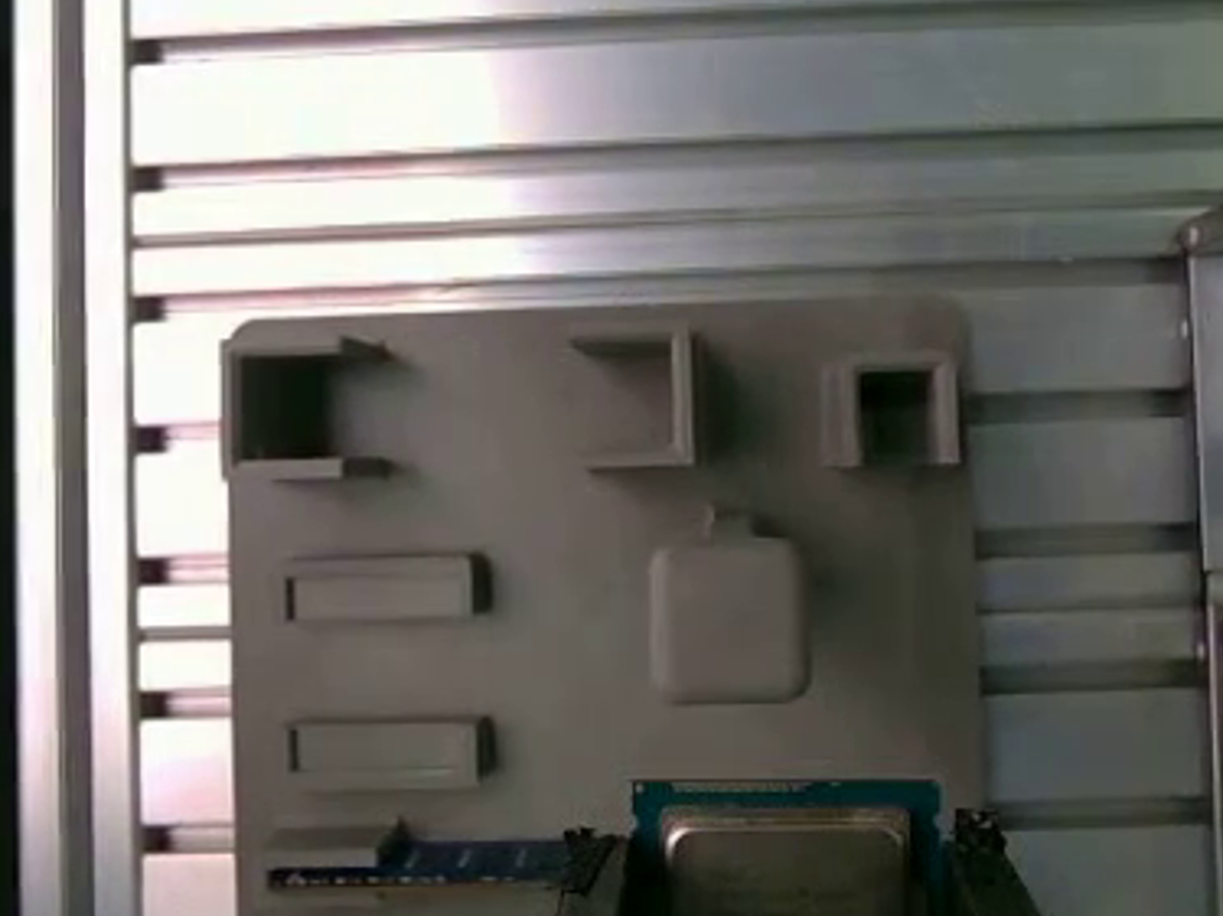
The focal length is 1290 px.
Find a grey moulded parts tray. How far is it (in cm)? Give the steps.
Location: (490, 464)
Edges: (229, 650), (975, 616)
Span in the image = √((975 − 229)² + (650 − 616)²) = 747 px
True span ≈ 21.9 cm
Depth = focal length × true span ÷ span in the image = 1290 × 21.9 ÷ 747 = 37.8 cm
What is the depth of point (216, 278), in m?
0.39
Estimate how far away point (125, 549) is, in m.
0.39
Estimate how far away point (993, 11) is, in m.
0.39
